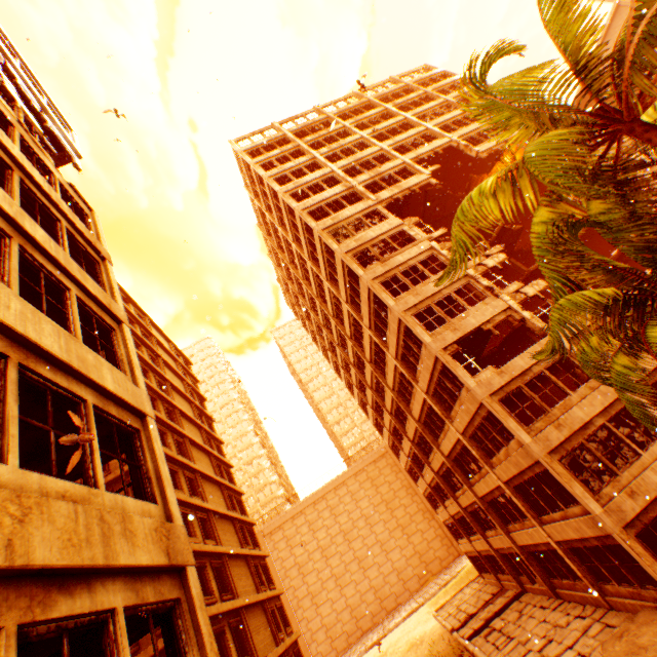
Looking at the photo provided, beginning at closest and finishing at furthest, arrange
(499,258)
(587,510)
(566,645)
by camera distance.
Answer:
(587,510) < (566,645) < (499,258)

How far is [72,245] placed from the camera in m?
9.72

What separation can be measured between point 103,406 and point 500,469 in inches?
694

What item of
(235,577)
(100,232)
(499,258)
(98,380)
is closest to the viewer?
(98,380)

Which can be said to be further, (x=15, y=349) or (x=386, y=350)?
(x=386, y=350)

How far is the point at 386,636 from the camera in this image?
35.4m

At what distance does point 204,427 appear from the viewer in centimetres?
3216

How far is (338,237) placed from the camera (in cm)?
2475

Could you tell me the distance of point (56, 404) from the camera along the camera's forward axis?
5902mm

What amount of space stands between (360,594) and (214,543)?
3668cm

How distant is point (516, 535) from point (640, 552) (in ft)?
29.1

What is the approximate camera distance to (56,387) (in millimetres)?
4875

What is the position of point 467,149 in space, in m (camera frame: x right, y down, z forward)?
(11.38, -14.66, 26.88)

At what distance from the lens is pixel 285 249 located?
113 ft

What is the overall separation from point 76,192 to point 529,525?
82.1ft

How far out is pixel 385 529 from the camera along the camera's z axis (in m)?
50.4

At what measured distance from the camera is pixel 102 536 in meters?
3.88

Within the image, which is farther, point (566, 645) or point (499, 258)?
point (499, 258)

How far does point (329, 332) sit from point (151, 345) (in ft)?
57.1

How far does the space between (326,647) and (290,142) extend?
61480 mm

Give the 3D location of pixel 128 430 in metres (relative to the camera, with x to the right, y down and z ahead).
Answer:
(-3.81, 1.95, 6.26)

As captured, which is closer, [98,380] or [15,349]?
[15,349]

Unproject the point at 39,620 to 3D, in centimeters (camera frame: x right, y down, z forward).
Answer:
(-252, 255, 286)
